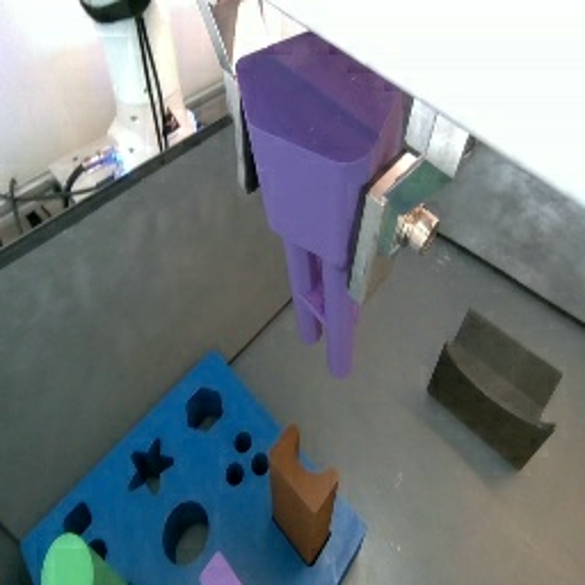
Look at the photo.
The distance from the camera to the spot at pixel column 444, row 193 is 61.6 cm.
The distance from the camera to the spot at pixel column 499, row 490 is 39.8 cm.
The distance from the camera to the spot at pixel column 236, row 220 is 49.8 cm.
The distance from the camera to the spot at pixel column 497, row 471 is 40.9 cm.
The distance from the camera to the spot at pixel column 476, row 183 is 59.0 cm.
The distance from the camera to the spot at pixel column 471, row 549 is 36.7 cm.
